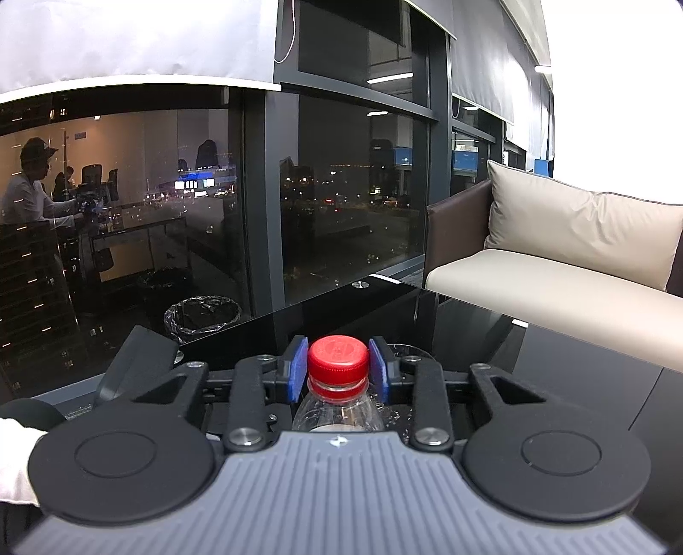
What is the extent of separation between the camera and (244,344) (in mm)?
519

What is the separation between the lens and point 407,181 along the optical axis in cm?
214.9

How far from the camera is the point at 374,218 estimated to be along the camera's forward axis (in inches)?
78.31

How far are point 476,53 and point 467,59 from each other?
21.8 cm

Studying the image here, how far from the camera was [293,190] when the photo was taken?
147.7cm

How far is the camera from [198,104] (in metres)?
1.028

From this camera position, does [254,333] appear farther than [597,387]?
Yes

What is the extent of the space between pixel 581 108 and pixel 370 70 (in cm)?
121.4

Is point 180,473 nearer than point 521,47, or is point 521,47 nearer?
point 180,473

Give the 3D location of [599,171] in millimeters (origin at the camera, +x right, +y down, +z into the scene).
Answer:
(1249, -488, 1092)

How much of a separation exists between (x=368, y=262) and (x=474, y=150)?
1.779 meters

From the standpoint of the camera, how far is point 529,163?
3.768 m

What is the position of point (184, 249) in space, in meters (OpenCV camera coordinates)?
(-0.638, -0.092, 1.165)

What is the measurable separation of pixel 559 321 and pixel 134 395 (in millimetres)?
953

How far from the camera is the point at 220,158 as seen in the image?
3.821ft

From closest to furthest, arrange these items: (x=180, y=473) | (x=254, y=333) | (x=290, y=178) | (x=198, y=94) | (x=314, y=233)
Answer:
(x=180, y=473)
(x=254, y=333)
(x=198, y=94)
(x=290, y=178)
(x=314, y=233)

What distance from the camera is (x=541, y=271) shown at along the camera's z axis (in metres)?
1.013

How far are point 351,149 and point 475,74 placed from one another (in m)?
1.592

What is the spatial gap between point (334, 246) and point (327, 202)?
260mm

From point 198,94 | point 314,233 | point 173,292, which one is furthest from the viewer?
point 314,233

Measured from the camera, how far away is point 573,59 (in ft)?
3.225

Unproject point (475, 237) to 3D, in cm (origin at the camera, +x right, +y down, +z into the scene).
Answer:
(58.1, -15.3, 128.5)

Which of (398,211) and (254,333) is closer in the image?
(254,333)
